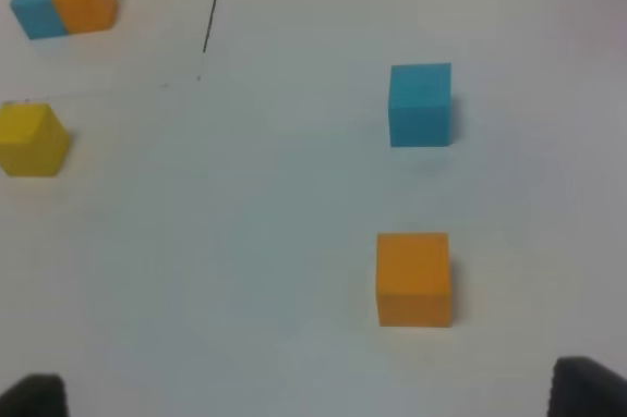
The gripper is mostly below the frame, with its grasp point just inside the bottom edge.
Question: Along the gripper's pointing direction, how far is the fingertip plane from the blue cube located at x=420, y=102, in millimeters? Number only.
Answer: 335

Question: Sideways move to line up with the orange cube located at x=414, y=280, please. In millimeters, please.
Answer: 72 right

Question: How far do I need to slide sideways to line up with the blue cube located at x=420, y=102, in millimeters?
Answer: 92 right

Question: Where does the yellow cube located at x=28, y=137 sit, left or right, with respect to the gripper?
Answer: left

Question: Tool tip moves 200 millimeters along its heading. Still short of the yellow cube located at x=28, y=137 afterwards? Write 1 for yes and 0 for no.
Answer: 1

